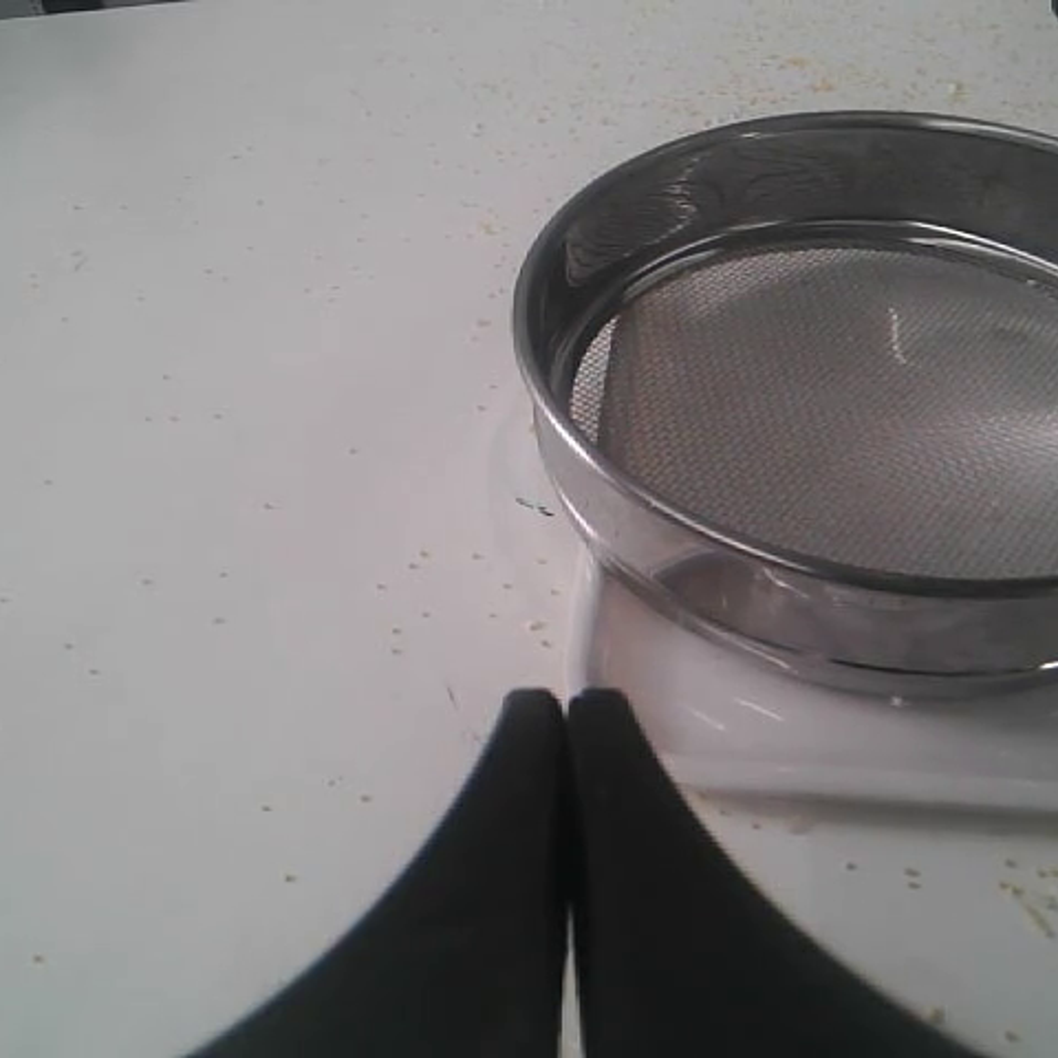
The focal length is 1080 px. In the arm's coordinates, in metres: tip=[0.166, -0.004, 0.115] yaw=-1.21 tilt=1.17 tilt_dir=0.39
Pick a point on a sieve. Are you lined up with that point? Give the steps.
Sieve: at (585, 461)
Spot straight below the gripper: below the image
Gap right in the image ≈ 0.003 m
Gap up in the image ≈ 0.127 m
Image right, in the arm's axes = (cos(yaw), sin(yaw)) = (cos(-1.21), sin(-1.21)) = (0.353, -0.936)
Image up, in the arm's axes = (-sin(yaw), cos(yaw)) = (0.936, 0.353)
Move = gap right · image right + gap up · image up = 0.003 · (0.353, -0.936) + 0.127 · (0.936, 0.353) = (0.120, 0.042) m
Target = tip + move = (0.166, -0.004) + (0.120, 0.042) = (0.286, 0.038) m
Distance to move = √(0.120² + 0.042²) = 0.127 m
Lined up (within 0.02 m)? 0.127 ≥ 0.02, so no
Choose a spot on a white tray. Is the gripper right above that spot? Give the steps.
White tray: at (951, 748)
Spot straight below the gripper: below the image
Gap right in the image ≈ 0.086 m
Gap up in the image ≈ 0.078 m
Image right, in the arm's axes = (cos(yaw), sin(yaw)) = (cos(-1.21), sin(-1.21)) = (0.353, -0.936)
Image up, in the arm's axes = (-sin(yaw), cos(yaw)) = (0.936, 0.353)
Move = gap right · image right + gap up · image up = 0.086 · (0.353, -0.936) + 0.078 · (0.936, 0.353) = (0.103, -0.053) m
Target = tip + move = (0.166, -0.004) + (0.103, -0.053) = (0.269, -0.057) m
Distance to move = √(0.103² + (-0.053)²) = 0.116 m
Lined up (within 0.02 m)? 0.116 ≥ 0.02, so no
